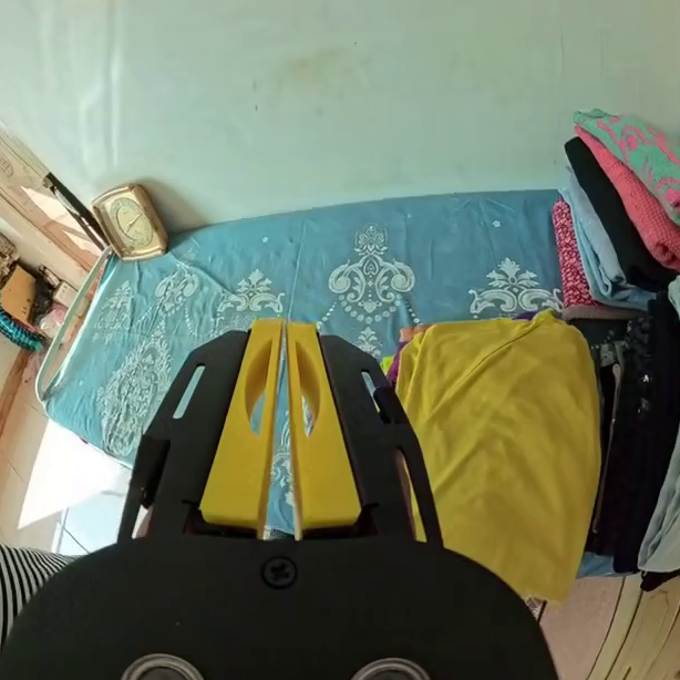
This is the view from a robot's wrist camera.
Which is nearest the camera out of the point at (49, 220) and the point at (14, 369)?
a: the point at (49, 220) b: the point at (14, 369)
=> a
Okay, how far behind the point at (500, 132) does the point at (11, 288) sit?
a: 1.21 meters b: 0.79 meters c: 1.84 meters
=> a
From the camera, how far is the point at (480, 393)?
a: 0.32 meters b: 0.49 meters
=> b
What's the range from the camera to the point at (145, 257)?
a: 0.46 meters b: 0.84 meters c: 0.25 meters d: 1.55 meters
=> d
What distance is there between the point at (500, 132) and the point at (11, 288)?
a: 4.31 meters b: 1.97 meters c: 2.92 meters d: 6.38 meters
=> a
